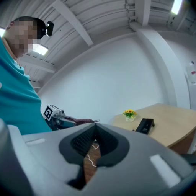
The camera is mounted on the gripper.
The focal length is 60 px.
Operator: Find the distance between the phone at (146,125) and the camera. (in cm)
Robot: 40
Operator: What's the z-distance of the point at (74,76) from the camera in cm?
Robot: 157
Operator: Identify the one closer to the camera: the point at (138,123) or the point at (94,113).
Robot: point at (138,123)
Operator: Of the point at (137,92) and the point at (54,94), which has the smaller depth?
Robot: point at (137,92)
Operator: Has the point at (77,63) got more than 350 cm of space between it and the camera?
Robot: no
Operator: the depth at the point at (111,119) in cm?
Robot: 126
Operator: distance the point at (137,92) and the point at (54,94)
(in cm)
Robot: 263
